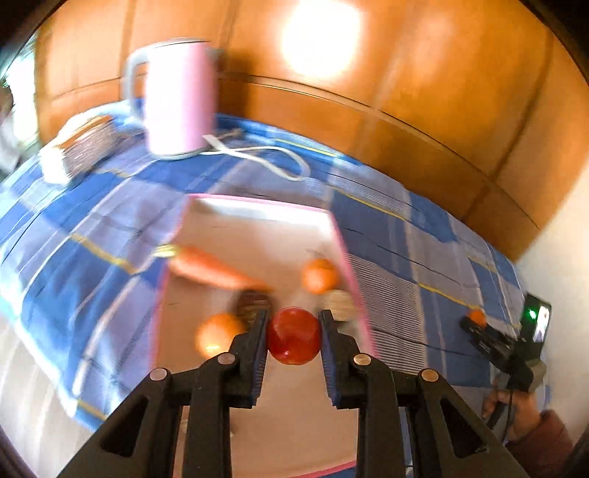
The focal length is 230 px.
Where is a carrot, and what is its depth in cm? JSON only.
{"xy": [191, 263], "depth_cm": 18.8}
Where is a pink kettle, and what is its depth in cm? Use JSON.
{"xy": [180, 83], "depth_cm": 26.7}
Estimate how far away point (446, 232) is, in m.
0.424
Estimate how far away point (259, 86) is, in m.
0.422
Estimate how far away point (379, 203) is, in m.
0.427
